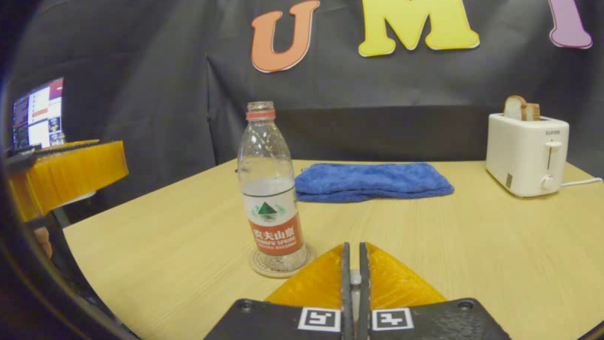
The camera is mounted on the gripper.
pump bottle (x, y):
pump bottle not found
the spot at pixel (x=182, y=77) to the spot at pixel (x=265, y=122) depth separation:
61cm
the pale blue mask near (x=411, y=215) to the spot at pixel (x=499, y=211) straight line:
not found
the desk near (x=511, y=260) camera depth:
20cm
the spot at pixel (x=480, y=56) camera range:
42cm
